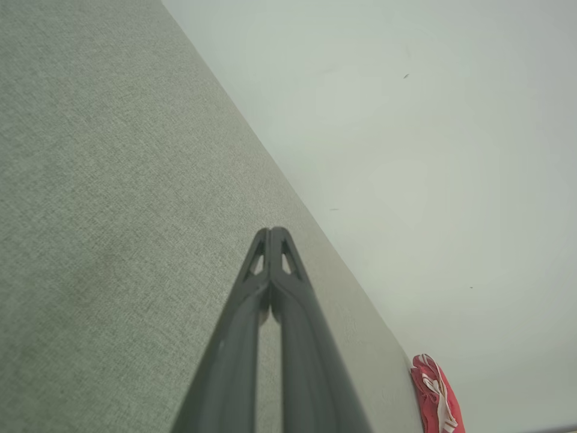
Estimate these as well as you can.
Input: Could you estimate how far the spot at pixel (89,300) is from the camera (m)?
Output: About 0.145 m.
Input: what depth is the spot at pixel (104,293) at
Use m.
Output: Roughly 0.153 m.
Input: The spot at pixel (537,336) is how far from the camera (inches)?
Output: Maybe 34.7 in.
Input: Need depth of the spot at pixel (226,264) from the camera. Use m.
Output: 0.249 m.
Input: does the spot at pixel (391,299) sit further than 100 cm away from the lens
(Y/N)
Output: N
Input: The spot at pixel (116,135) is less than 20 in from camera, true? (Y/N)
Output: Y
